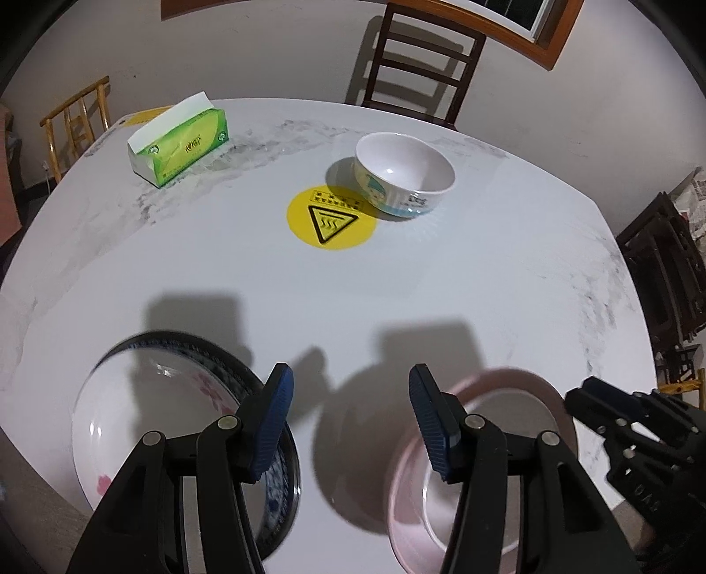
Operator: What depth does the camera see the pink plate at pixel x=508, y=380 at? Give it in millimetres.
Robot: 143
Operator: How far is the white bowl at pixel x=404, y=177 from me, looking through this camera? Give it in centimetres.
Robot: 32.4
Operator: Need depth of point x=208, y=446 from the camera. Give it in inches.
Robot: 2.4
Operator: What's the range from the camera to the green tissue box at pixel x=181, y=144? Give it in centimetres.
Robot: 25.9
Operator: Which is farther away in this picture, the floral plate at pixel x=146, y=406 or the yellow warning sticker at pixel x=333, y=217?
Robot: yellow warning sticker
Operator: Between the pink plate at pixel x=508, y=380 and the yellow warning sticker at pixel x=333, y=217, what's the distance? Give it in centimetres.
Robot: 23.3
